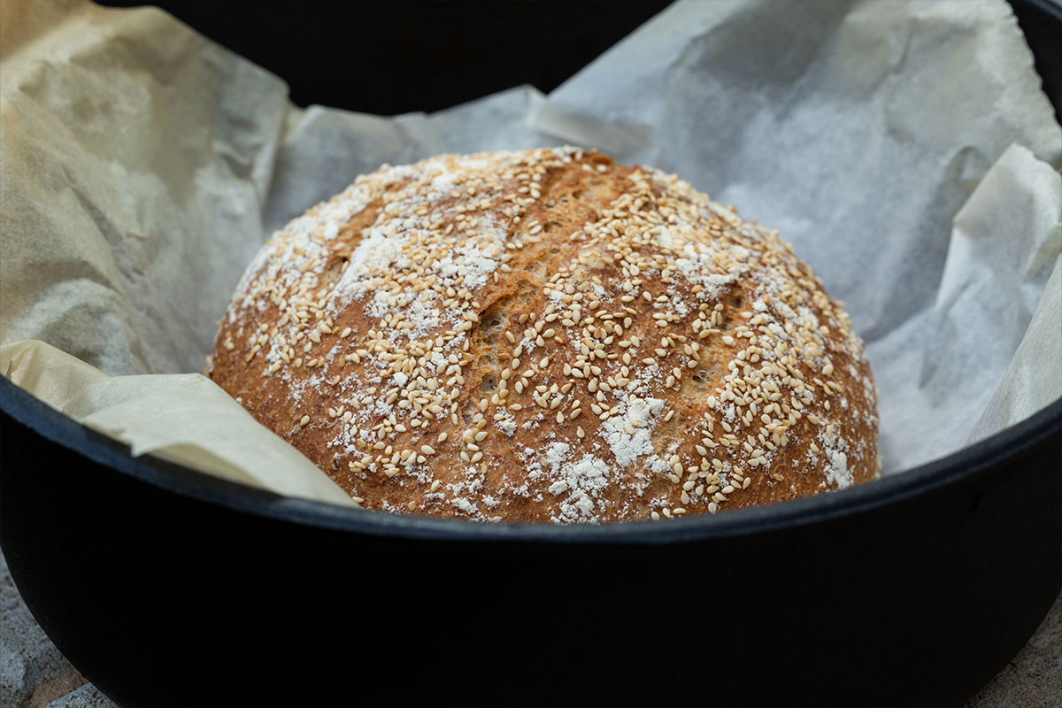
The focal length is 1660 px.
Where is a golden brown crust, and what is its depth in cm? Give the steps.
Pixel: (583, 329)
Opposite edges: (233, 308), (870, 382)
Apparent span = √((870 - 233)² + (382 - 308)²) = 641 px
Real span ≈ 18.5 cm
Distance = focal length · real span / apparent span = 1660 · 18.5 / 641 = 47.9 cm
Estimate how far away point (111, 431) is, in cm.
38.4
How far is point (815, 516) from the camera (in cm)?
36.7
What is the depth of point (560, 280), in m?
0.481
